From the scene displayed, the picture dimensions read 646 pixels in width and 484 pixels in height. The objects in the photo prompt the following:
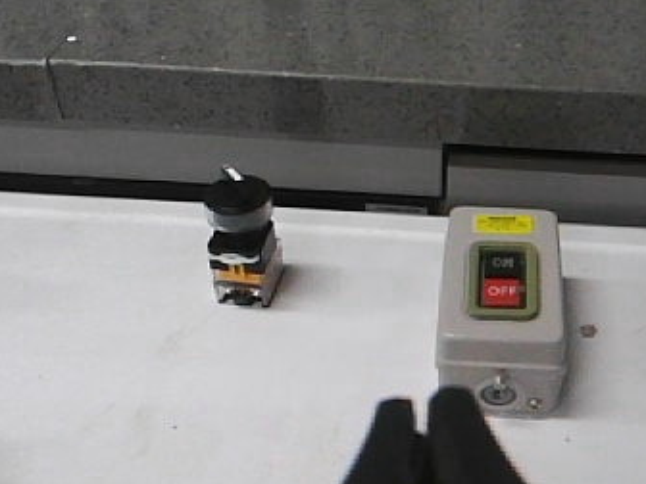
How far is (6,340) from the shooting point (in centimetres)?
50.9

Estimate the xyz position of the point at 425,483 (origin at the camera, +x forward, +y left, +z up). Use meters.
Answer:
(0.091, -0.010, -0.023)

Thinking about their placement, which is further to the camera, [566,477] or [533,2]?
[533,2]

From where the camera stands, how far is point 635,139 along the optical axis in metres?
0.50

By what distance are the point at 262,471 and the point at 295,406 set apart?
0.128 ft

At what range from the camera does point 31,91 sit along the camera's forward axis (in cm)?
55.8

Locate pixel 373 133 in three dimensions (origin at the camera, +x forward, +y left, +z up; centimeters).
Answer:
(53.6, -2.9, 6.2)

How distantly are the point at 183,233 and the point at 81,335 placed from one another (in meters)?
0.09

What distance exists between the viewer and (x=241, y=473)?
43.0cm

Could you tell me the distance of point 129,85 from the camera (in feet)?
1.79

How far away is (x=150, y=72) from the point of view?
1.764 feet

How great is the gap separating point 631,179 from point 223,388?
0.853 ft

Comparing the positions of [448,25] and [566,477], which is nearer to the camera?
[566,477]

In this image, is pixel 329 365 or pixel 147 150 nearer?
pixel 329 365

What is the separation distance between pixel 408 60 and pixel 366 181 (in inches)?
3.25

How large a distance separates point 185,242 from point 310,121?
104mm

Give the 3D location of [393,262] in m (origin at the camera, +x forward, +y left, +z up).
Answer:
(0.539, -0.040, -0.012)

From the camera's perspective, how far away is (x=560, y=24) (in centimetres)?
55.8

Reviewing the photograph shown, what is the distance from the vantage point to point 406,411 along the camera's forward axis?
0.363ft

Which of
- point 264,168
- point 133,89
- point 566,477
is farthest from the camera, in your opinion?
point 264,168

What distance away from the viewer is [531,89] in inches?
19.59

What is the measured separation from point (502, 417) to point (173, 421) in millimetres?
154

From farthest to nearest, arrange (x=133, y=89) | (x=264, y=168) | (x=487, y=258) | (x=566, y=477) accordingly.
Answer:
(x=264, y=168)
(x=133, y=89)
(x=487, y=258)
(x=566, y=477)
